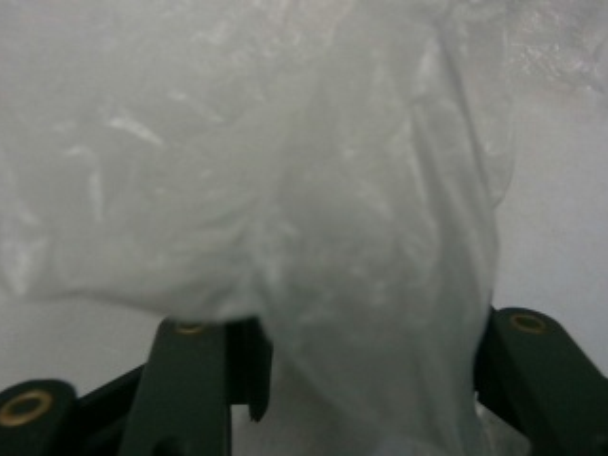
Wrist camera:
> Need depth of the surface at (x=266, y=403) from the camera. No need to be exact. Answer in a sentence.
It's about 8 centimetres away.
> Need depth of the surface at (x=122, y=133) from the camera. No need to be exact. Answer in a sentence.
It's about 11 centimetres away.
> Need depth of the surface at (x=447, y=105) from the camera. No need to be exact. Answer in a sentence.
It's about 12 centimetres away.
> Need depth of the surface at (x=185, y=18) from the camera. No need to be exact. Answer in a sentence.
It's about 14 centimetres away.
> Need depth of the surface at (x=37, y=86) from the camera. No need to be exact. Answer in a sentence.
It's about 12 centimetres away.
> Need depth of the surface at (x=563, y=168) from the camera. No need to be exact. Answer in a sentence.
It's about 13 centimetres away.
